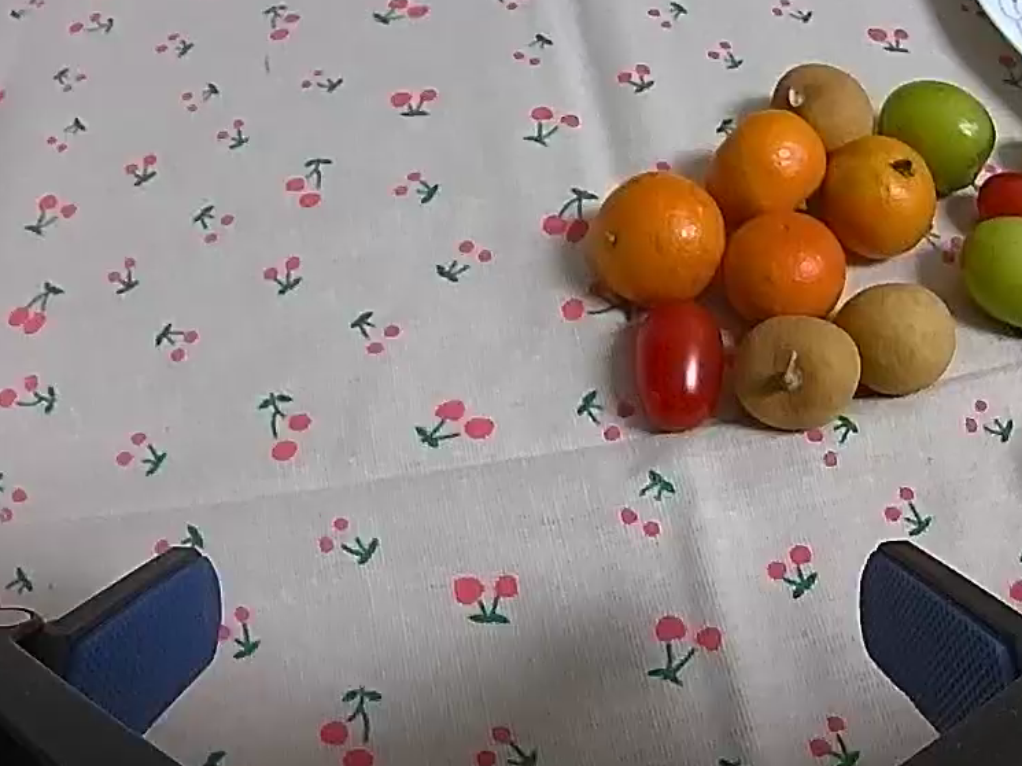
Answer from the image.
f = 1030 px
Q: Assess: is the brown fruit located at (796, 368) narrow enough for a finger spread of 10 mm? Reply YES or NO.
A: NO
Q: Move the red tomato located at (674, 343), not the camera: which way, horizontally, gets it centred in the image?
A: left
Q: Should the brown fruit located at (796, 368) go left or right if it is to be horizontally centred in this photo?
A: left
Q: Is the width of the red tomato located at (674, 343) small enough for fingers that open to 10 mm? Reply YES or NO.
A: NO
